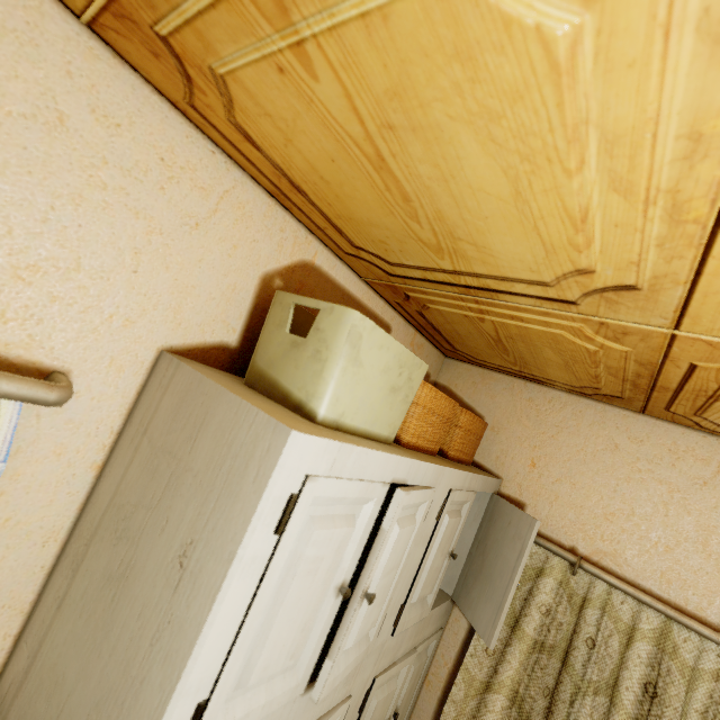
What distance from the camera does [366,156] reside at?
604 mm

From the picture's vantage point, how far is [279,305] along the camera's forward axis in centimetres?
81

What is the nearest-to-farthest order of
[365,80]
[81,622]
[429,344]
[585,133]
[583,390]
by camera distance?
[585,133] < [365,80] < [81,622] < [583,390] < [429,344]

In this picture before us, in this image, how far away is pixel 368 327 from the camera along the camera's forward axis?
72 cm

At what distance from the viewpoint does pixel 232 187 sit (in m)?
0.83

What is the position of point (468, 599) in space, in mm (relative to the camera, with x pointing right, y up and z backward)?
(406, -895, -1348)

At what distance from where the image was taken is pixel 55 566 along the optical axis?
758 mm

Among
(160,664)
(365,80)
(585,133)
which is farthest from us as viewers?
(160,664)

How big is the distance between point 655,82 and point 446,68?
20cm

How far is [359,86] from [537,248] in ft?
1.30

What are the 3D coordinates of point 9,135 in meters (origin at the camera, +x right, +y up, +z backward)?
(-0.54, 0.35, -0.55)

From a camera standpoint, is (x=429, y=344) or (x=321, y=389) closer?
(x=321, y=389)

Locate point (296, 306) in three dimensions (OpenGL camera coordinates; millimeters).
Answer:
(-159, 134, -902)

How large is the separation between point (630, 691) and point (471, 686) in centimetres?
50

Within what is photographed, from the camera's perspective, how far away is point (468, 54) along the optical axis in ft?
1.23

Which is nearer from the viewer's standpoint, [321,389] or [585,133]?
[585,133]

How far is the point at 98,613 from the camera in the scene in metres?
0.63

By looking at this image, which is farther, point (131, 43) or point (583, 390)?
point (583, 390)

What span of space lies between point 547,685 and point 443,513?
2.58ft

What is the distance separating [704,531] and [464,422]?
2.74 feet

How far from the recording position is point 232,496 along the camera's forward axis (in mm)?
542

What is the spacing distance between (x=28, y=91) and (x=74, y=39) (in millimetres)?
116

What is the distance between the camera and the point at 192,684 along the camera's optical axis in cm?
50
